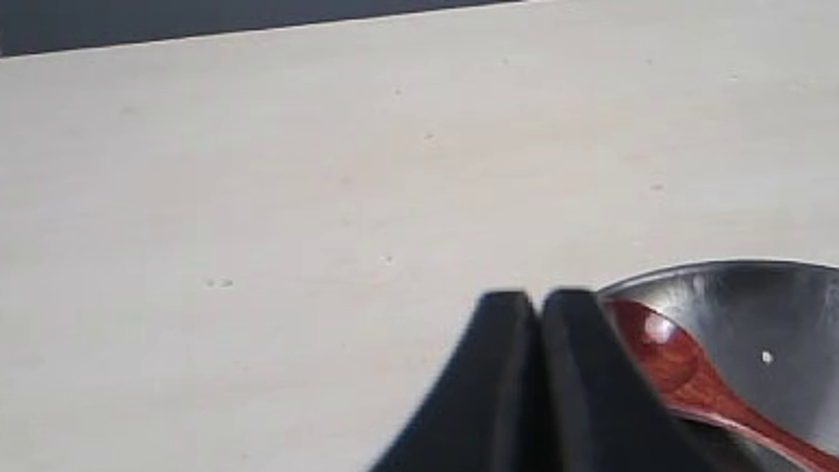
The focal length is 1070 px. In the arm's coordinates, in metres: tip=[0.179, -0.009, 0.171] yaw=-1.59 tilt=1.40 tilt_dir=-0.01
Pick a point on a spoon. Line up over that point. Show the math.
Spoon: pixel (811, 464)
Spot straight below the gripper: below the image
Offset right in the image ≈ 0.081 m
Offset up in the image ≈ 0.139 m
Image right, in the arm's axes = (cos(yaw), sin(yaw)) = (cos(-1.59), sin(-1.59)) = (-0.019, -1.000)
Image up, in the arm's axes = (-sin(yaw), cos(yaw)) = (1.000, -0.019)
Move = offset right × image right + offset up × image up = 0.081 × (-0.019, -1.000) + 0.139 × (1.000, -0.019) = (0.137, -0.084) m
New position = tip + move = (0.179, -0.009) + (0.137, -0.084) = (0.316, -0.093) m
Distance to move = √(0.137² + (-0.084)²) = 0.161 m
Lined up before moving (within 0.02 m)? 0.161 ≥ 0.02, so no
